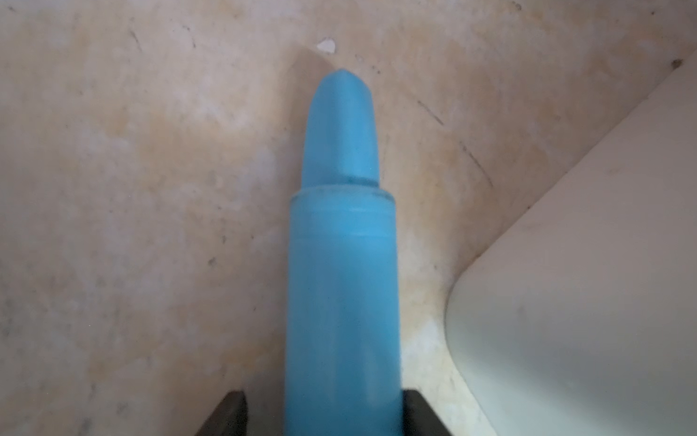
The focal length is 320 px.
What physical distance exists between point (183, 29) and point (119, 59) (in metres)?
0.022

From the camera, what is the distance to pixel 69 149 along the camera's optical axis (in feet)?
0.282

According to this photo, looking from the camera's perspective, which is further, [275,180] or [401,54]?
[401,54]

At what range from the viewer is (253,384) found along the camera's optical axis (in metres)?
0.097

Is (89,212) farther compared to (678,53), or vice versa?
(678,53)

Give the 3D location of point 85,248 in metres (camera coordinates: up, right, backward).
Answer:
(-0.008, -0.076, -0.085)

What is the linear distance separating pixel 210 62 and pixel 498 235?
0.127 m

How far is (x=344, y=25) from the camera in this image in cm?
12.4

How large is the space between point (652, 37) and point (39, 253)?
11.65 inches

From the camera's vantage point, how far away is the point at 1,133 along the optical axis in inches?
3.17

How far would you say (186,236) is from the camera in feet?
0.311

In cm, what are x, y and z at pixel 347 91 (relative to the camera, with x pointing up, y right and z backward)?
(3.4, -0.1, -9.3)

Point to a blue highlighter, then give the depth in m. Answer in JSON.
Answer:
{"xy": [343, 315], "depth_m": 0.079}

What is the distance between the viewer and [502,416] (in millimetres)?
114

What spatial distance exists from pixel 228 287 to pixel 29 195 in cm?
6.0

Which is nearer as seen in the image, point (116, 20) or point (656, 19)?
point (116, 20)

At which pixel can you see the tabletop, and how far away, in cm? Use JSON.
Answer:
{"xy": [59, 193], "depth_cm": 8.4}

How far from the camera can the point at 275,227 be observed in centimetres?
10.5

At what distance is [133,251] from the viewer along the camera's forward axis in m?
0.089
